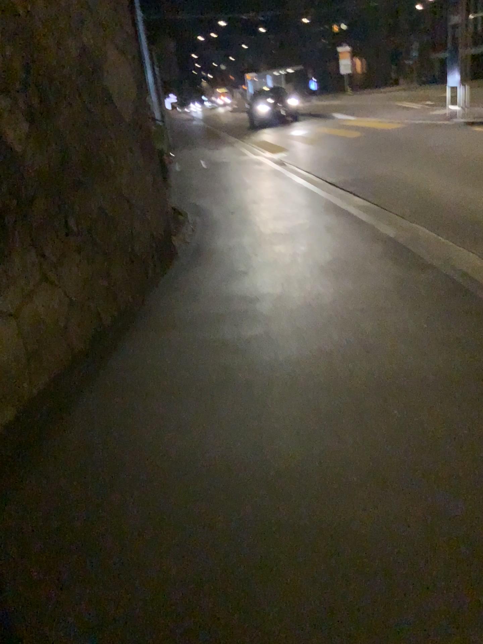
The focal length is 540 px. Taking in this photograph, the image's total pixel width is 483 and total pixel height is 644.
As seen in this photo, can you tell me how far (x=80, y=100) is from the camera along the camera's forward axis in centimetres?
356

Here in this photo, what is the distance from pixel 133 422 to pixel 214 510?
76 centimetres

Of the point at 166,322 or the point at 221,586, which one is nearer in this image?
the point at 221,586

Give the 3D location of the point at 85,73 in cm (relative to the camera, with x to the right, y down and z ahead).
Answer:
(-105, -165, 365)

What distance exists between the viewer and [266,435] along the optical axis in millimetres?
2363

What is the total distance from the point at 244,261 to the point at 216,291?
28.6 inches

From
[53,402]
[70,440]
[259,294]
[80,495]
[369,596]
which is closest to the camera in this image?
[369,596]

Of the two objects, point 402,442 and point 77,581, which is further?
point 402,442

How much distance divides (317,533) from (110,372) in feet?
5.53

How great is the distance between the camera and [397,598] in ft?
5.12

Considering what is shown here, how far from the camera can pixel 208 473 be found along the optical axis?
7.11 ft

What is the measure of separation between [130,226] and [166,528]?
2895mm

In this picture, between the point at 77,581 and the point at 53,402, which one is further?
the point at 53,402

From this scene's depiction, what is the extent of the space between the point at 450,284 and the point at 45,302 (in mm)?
2736

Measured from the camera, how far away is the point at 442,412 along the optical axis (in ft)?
7.80

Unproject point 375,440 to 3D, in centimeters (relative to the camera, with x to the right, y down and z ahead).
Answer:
(57, 53, 225)

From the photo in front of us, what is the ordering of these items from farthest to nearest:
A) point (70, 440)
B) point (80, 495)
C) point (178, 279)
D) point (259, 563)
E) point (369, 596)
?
point (178, 279)
point (70, 440)
point (80, 495)
point (259, 563)
point (369, 596)

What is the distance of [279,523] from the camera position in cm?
188

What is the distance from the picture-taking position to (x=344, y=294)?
3.83 metres

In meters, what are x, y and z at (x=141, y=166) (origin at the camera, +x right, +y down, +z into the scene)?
(-0.85, -1.27, 4.57)

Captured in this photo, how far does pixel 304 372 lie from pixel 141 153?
8.81 ft

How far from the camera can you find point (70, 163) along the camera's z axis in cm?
340

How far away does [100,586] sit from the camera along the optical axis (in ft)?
5.61
